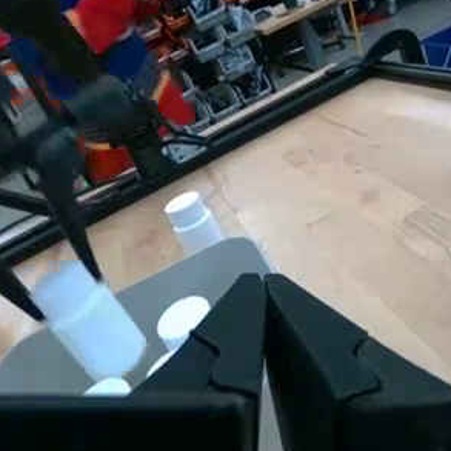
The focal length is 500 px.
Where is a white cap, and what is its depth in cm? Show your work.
Position in the image: (185, 313)
Endpoints: (163, 339), (199, 297)
Size in pixels = sqrt((199 - 163)^2 + (339 - 297)^2) = 55 px
Real size ≈ 3.3 cm
Depth = focal length * real size / size in pixels = 500 * 3.3 / 55 = 30.0 cm
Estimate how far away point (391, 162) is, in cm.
51.2
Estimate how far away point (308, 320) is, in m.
0.08
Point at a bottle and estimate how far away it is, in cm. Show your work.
Position in the image: (93, 327)
Endpoints: (50, 273), (128, 370)
Size in pixels = sqrt((128 - 50)^2 + (370 - 273)^2) = 124 px
Real size ≈ 7.5 cm
Depth = focal length * real size / size in pixels = 500 * 7.5 / 124 = 30.2 cm
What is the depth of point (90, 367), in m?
0.29
